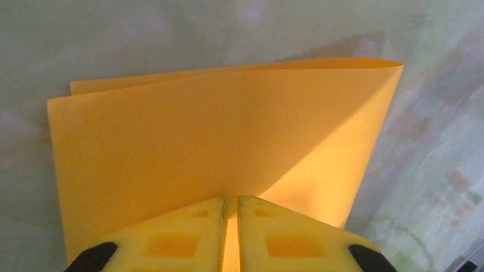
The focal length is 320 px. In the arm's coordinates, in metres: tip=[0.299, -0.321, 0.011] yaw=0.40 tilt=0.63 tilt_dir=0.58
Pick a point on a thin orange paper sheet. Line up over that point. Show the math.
Thin orange paper sheet: at (284, 132)
Going straight down, the gripper lands at: (230, 191)
Gap right in the picture ≈ 0.014 m
Gap up in the picture ≈ 0.019 m
Picture right, in the arm's axes = (cos(yaw), sin(yaw)) = (cos(0.40), sin(0.40)) = (0.921, 0.389)
Picture up, in the arm's axes = (-sin(yaw), cos(yaw)) = (-0.389, 0.921)
Move = gap right × picture right + gap up × picture up = 0.014 × (0.921, 0.389) + 0.019 × (-0.389, 0.921) = (0.006, 0.023) m
Goal = tip + move = (0.299, -0.321) + (0.006, 0.023) = (0.305, -0.298) m
Length of the move = √(0.006² + 0.023²) = 0.024 m
Lined up before moving (within 0.02 m)? 0.024 ≥ 0.02, so no
